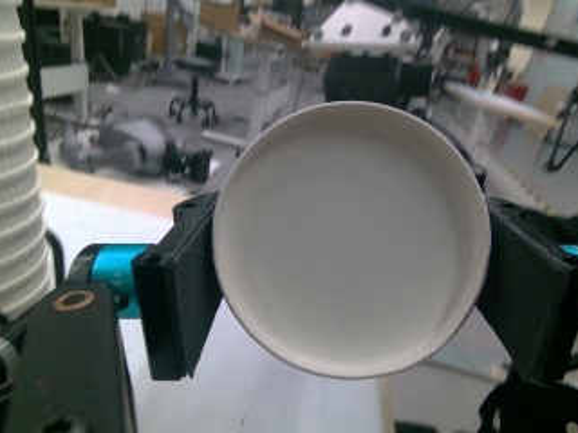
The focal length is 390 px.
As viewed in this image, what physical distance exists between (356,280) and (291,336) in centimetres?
1.8

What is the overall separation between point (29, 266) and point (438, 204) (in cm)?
21.8

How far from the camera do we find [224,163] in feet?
8.042

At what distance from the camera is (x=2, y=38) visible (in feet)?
0.549

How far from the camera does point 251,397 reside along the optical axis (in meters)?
0.321

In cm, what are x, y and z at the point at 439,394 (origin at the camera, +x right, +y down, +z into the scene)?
(48.4, 57.0, 122.8)

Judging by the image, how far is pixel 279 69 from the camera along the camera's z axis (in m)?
3.003

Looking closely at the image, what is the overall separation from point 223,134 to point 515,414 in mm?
2810

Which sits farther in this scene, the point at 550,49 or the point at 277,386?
the point at 550,49

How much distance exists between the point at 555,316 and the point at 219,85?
15.138ft

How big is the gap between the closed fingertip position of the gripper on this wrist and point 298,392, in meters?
0.265

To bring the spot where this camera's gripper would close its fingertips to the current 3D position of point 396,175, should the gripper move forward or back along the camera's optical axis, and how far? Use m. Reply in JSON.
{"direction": "back", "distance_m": 0.025}

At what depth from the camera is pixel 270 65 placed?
265.2 centimetres

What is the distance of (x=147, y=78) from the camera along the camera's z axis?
401.9cm

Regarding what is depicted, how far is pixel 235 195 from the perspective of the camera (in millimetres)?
86

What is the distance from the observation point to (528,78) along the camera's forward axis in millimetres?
3890

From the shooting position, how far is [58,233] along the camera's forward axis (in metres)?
0.474

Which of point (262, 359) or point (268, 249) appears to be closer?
point (268, 249)

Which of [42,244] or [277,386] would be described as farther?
[277,386]

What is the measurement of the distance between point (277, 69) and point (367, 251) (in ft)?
9.889

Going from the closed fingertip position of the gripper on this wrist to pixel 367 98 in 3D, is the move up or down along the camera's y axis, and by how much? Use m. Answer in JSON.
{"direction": "up", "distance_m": 0.069}

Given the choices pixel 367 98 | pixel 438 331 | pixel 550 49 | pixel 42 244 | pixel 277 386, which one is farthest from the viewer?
pixel 550 49

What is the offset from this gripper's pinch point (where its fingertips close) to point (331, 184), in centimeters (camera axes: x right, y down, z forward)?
(-0.7, -1.3, -2.4)

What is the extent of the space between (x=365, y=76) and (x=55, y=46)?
2.777 m

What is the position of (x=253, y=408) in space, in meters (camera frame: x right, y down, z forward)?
(-0.028, 0.153, 0.312)

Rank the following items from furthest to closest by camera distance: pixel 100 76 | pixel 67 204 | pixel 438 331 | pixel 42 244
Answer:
pixel 100 76 > pixel 67 204 > pixel 42 244 > pixel 438 331

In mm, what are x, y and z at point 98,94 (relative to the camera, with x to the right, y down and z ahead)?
(-1513, -972, 3168)
